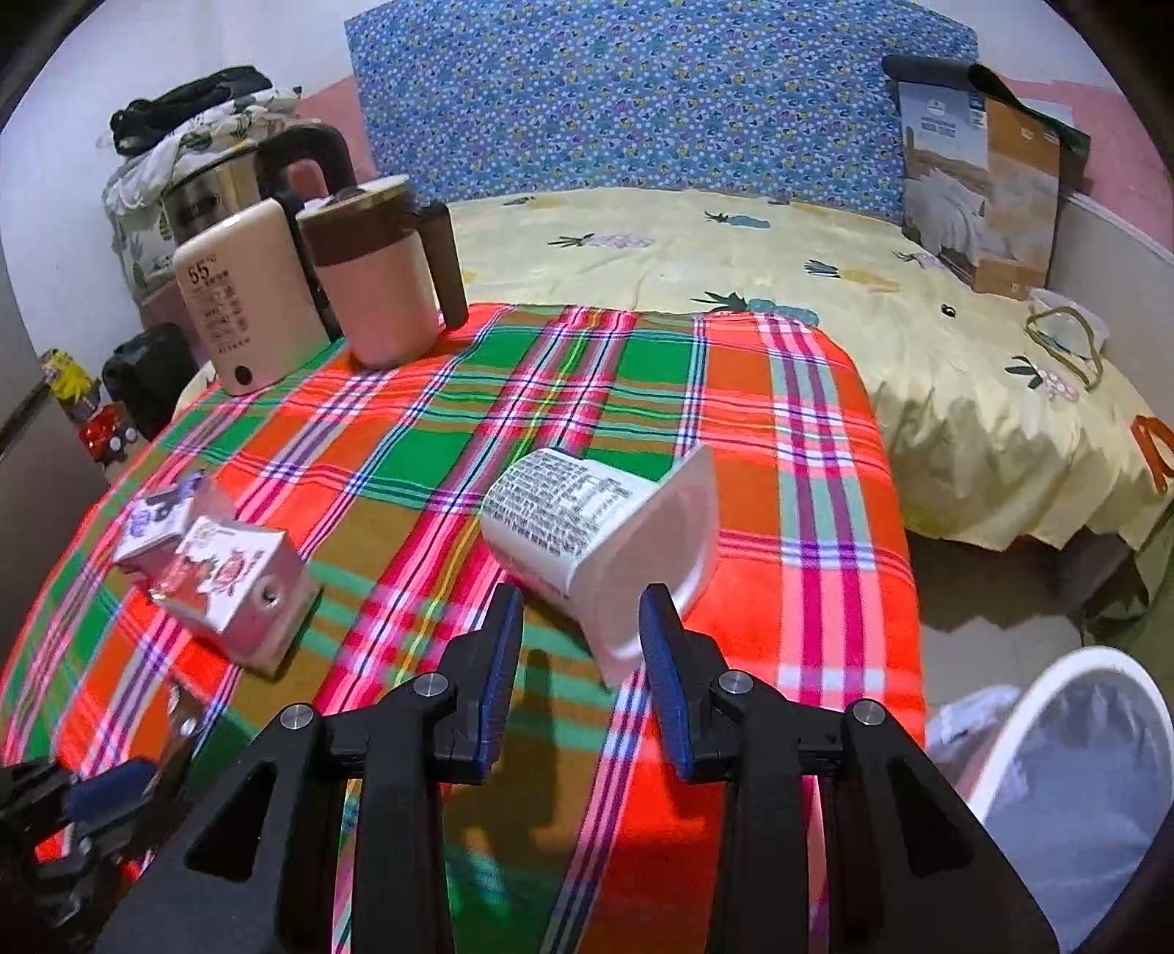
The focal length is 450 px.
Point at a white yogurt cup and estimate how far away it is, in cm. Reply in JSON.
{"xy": [580, 514], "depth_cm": 12.5}
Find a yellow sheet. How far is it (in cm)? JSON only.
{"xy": [734, 249], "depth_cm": 70.9}
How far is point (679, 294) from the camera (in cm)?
55.2
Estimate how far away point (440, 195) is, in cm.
117.7
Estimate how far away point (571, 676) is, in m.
0.14
